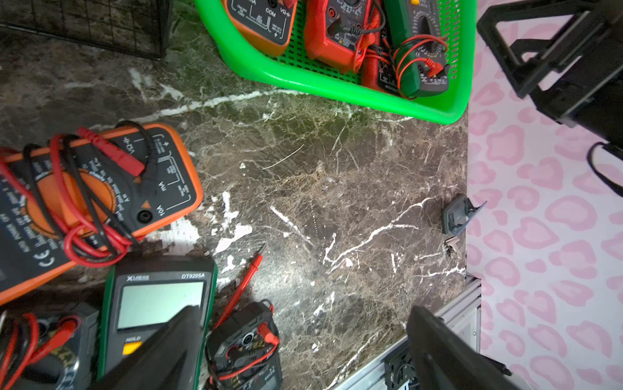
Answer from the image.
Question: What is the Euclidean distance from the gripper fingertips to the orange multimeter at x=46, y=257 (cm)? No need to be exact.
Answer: 18

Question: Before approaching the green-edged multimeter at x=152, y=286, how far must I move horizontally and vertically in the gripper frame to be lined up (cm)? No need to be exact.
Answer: left: 13, down: 7

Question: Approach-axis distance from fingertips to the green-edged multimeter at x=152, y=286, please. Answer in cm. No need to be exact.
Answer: 7

